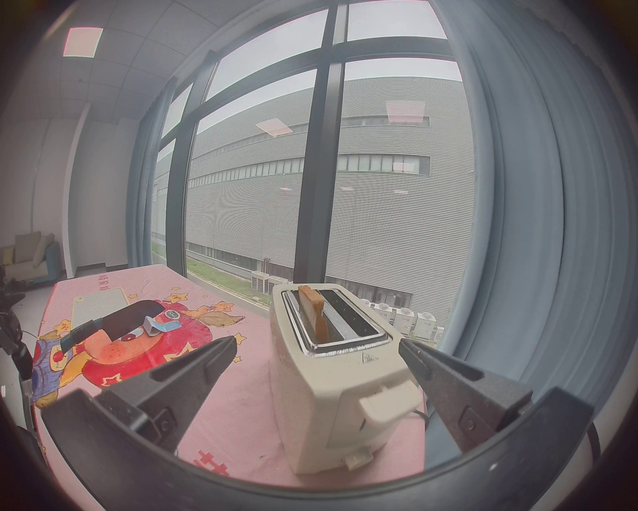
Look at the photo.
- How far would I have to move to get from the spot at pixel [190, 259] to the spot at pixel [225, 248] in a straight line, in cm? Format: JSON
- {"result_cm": 62.7}
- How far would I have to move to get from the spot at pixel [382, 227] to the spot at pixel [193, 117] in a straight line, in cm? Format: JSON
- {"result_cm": 200.7}
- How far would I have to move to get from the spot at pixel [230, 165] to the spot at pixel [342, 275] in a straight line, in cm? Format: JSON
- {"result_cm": 105.9}
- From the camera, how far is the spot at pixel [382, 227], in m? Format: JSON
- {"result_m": 0.652}
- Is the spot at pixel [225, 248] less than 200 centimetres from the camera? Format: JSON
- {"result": true}
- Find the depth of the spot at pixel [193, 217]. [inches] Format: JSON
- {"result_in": 52.0}
